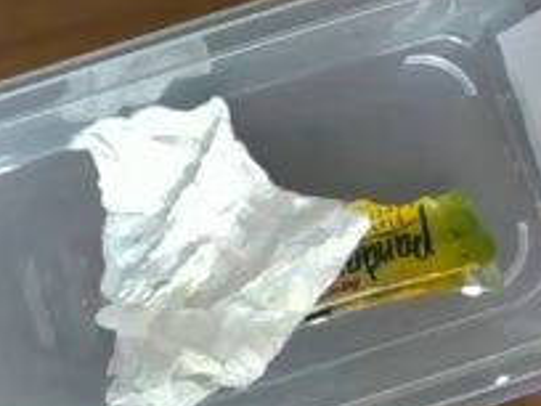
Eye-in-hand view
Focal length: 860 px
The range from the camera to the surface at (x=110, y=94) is twelve inches.
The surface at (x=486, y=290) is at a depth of fourteen inches.
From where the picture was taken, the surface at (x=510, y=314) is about fifteen inches away.
